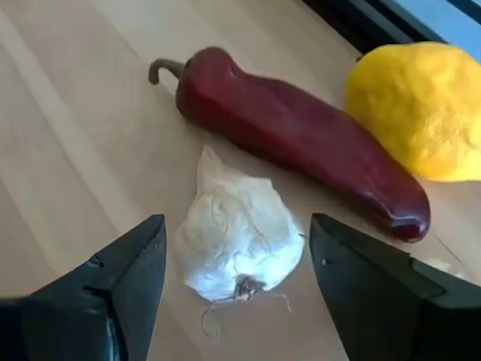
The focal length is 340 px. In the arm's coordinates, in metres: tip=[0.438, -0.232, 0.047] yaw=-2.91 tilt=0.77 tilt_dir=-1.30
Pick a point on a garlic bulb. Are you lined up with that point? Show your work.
Garlic bulb: pixel (238, 237)
Going straight down, the gripper lands at: (236, 231)
Offset right in the image: about 0.001 m
Offset up in the image: about -0.002 m
Image right, in the arm's axes = (cos(yaw), sin(yaw)) = (cos(-2.91), sin(-2.91)) = (-0.973, -0.230)
Image up, in the arm's axes = (-sin(yaw), cos(yaw)) = (0.230, -0.973)
Move = offset right * image right + offset up * image up = 0.001 * (-0.973, -0.230) + (-0.002) * (0.230, -0.973) = (-0.001, 0.002) m
Goal = tip + move = (0.438, -0.232) + (-0.001, 0.002) = (0.437, -0.230) m
Length of the move = sqrt((-0.001)^2 + 0.002^2) = 0.002 m
Lined up (within 0.02 m)? 0.002 < 0.02, so yes
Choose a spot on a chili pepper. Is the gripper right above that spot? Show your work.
Chili pepper: pixel (298, 134)
Going straight down, the gripper lands at: (236, 231)
Offset right in the image: about 0.026 m
Offset up in the image: about 0.041 m
Image right, in the arm's axes = (cos(yaw), sin(yaw)) = (cos(-2.91), sin(-2.91)) = (-0.973, -0.230)
Image up, in the arm's axes = (-sin(yaw), cos(yaw)) = (0.230, -0.973)
Move = offset right * image right + offset up * image up = 0.026 * (-0.973, -0.230) + 0.041 * (0.230, -0.973) = (-0.016, -0.046) m
Goal = tip + move = (0.438, -0.232) + (-0.016, -0.046) = (0.422, -0.278) m
Length of the move = sqrt((-0.016)^2 + (-0.046)^2) = 0.049 m
Lined up (within 0.02 m)? 0.049 >= 0.02, so no
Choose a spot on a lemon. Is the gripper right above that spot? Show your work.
Lemon: pixel (434, 111)
Going straight down, the gripper lands at: (236, 231)
Offset right in the image: about 0.074 m
Offset up in the image: about 0.044 m
Image right, in the arm's axes = (cos(yaw), sin(yaw)) = (cos(-2.91), sin(-2.91)) = (-0.973, -0.230)
Image up, in the arm's axes = (-sin(yaw), cos(yaw)) = (0.230, -0.973)
Move = offset right * image right + offset up * image up = 0.074 * (-0.973, -0.230) + 0.044 * (0.230, -0.973) = (-0.062, -0.060) m
Goal = tip + move = (0.438, -0.232) + (-0.062, -0.060) = (0.376, -0.292) m
Length of the move = sqrt((-0.062)^2 + (-0.060)^2) = 0.086 m
Lined up (within 0.02 m)? 0.086 >= 0.02, so no
